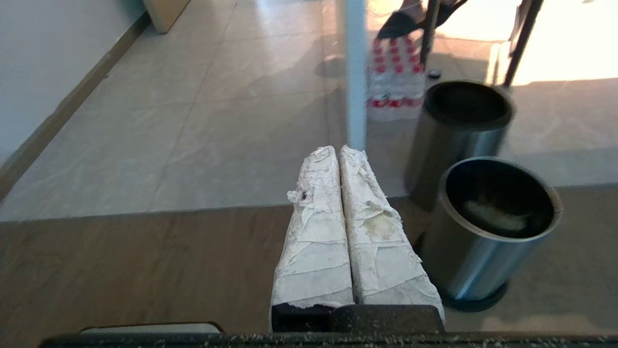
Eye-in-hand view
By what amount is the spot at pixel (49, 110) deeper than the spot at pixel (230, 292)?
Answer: My estimate is 55 cm.
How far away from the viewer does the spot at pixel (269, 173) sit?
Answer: Its depth is about 109 cm.
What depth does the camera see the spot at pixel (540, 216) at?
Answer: I'd estimate 59 cm.
